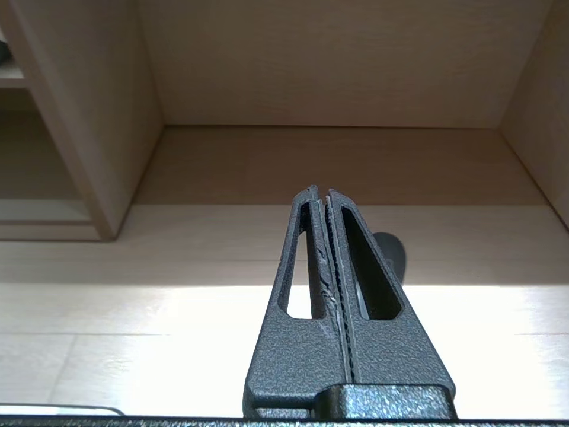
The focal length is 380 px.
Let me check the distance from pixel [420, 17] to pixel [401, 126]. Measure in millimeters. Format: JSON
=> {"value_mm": 349}
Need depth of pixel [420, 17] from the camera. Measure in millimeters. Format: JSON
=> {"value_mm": 1076}
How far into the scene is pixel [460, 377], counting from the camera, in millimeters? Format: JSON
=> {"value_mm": 719}
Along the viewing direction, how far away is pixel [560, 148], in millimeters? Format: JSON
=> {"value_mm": 998}
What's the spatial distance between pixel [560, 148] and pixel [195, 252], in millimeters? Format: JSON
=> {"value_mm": 994}
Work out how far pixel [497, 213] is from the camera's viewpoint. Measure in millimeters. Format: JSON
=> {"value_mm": 1023}
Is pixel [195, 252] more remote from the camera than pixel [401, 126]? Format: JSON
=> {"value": false}
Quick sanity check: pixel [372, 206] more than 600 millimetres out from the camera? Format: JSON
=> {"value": true}
